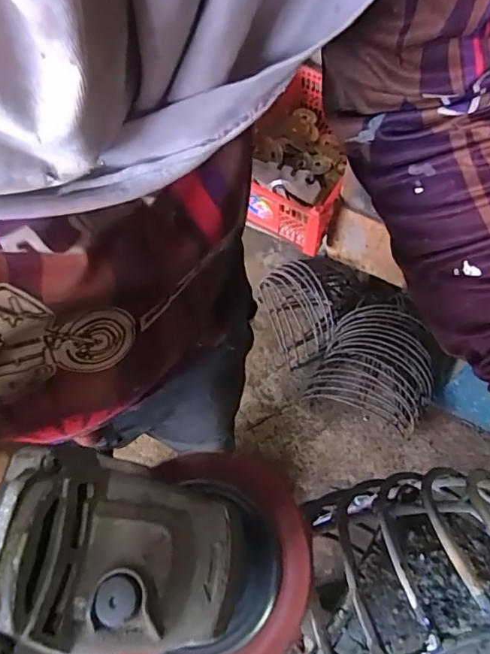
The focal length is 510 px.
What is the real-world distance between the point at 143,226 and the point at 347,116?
0.499 feet

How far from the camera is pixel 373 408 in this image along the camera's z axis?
1.12 metres

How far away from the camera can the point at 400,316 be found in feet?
3.75

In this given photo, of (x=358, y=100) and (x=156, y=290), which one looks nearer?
(x=156, y=290)

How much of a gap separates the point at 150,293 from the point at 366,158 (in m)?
0.16

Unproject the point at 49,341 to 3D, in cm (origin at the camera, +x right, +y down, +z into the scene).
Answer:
(-8.8, 0.7, 23.8)

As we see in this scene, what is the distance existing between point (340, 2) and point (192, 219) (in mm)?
114

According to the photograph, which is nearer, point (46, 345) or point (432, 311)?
point (46, 345)

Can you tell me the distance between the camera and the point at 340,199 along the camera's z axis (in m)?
1.16

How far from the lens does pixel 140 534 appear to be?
0.17 m

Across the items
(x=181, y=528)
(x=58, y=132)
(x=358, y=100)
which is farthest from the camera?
(x=358, y=100)

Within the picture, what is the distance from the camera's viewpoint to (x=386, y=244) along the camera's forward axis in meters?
1.16

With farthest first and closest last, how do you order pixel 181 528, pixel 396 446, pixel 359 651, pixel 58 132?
1. pixel 396 446
2. pixel 359 651
3. pixel 181 528
4. pixel 58 132

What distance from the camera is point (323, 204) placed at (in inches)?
45.82

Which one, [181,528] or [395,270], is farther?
[395,270]

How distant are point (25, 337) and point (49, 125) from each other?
0.12 meters

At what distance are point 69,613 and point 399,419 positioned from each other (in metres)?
1.04

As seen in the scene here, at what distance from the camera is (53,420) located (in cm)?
28.8

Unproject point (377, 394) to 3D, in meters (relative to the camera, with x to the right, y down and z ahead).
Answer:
(0.290, 0.146, 1.095)

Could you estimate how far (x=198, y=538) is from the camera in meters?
0.18

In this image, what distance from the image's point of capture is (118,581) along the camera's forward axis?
0.16 meters

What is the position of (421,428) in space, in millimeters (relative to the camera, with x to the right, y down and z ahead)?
(411, 235, 1164)

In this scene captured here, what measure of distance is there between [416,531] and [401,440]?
0.99 meters
